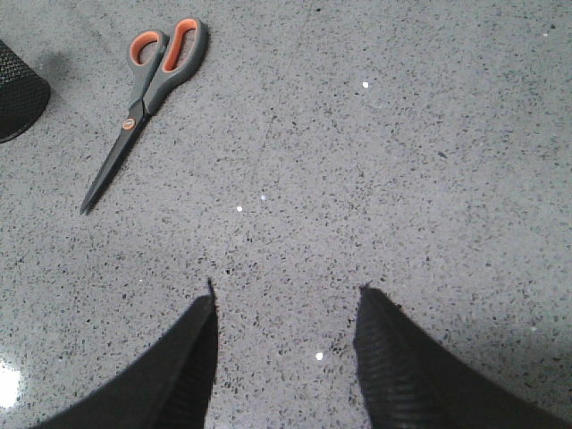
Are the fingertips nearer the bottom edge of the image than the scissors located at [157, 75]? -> Yes.
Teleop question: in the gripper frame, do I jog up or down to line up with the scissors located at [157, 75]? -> It's up in the gripper's frame.
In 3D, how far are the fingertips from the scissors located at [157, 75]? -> Estimated at 0.316 metres.
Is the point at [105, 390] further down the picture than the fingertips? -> Yes.
